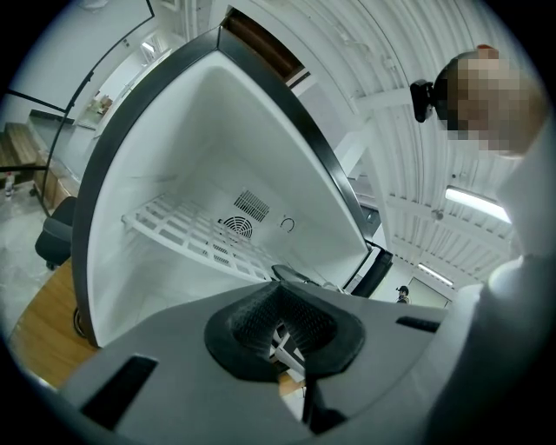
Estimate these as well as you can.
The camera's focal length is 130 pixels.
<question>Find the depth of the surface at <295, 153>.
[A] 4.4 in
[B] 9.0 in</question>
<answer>A</answer>
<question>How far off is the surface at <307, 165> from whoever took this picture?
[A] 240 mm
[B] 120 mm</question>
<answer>B</answer>
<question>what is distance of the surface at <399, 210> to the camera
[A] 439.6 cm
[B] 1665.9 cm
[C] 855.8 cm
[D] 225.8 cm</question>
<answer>D</answer>
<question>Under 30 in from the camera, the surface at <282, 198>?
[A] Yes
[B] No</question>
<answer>A</answer>
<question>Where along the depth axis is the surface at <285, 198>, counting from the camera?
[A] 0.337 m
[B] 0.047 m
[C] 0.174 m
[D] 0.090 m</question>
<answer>A</answer>
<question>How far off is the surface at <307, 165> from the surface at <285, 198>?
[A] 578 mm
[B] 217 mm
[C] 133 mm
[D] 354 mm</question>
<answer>B</answer>
